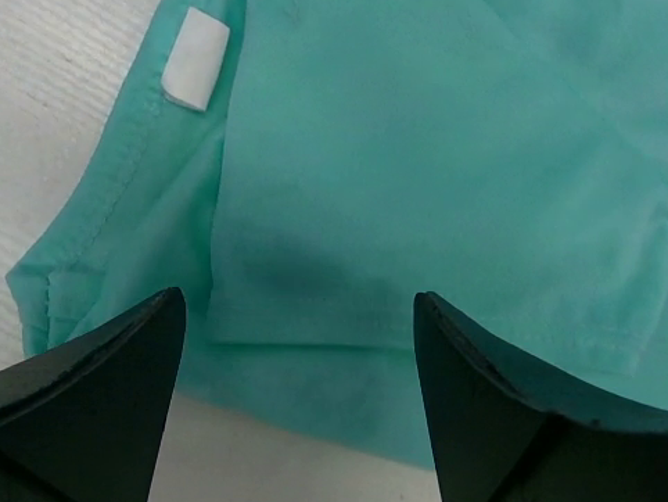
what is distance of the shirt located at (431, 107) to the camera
Around 18.6 centimeters.
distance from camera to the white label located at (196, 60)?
Around 16.7 centimeters.
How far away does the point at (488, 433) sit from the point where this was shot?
Around 8.6 centimeters.
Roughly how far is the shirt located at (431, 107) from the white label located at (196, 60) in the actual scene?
Around 7.9 centimeters.
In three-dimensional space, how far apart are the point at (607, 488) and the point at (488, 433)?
Around 3.4 centimeters.
